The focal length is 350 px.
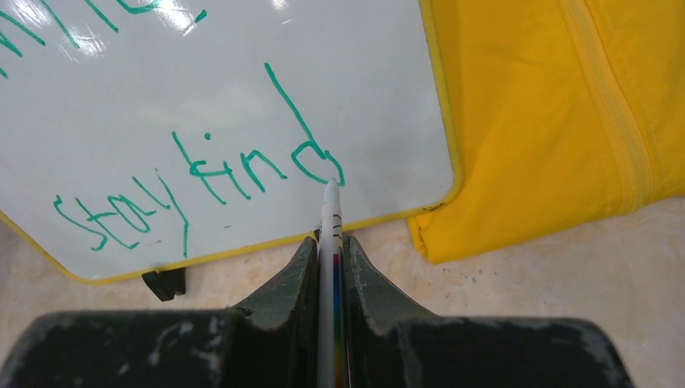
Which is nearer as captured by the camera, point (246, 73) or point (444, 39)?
point (246, 73)

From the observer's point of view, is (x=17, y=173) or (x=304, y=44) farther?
(x=17, y=173)

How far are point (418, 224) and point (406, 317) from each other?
187 mm

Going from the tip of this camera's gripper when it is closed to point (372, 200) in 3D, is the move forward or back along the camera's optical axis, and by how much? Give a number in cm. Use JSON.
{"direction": "forward", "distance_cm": 9.5}

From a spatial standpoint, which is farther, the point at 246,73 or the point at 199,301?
the point at 199,301

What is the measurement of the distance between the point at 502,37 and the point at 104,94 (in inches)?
10.41

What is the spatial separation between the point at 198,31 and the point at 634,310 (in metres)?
0.309

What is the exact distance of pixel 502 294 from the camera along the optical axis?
24.1 centimetres

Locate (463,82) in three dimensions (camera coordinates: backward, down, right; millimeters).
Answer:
(-246, -81, 85)

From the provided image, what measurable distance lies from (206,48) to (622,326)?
301mm

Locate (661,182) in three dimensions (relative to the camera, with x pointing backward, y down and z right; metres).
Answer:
(-0.205, -0.008, 0.190)

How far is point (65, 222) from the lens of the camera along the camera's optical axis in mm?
274

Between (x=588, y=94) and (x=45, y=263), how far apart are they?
1.713 ft

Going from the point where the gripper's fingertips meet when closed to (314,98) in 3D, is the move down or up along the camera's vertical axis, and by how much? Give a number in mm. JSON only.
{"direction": "up", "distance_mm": 78}

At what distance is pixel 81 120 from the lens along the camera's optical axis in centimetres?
22.2

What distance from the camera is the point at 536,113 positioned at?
22.5 cm

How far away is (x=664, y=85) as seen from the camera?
21.0 centimetres

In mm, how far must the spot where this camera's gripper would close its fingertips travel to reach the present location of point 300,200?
104

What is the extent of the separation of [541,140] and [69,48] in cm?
28.8

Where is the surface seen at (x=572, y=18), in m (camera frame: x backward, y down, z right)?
(-0.230, -0.118, 0.153)

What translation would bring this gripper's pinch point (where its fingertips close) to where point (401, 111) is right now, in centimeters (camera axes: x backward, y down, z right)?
(-5.8, -7.1, 3.8)

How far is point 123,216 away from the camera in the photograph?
267 mm

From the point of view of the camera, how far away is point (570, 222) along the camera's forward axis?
8.73 inches

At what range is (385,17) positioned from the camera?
0.179 m

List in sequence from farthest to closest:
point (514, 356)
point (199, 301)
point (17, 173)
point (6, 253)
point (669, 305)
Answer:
point (6, 253), point (199, 301), point (17, 173), point (669, 305), point (514, 356)

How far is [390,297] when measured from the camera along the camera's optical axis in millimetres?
82

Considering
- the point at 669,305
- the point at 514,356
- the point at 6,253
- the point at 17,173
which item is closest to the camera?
the point at 514,356
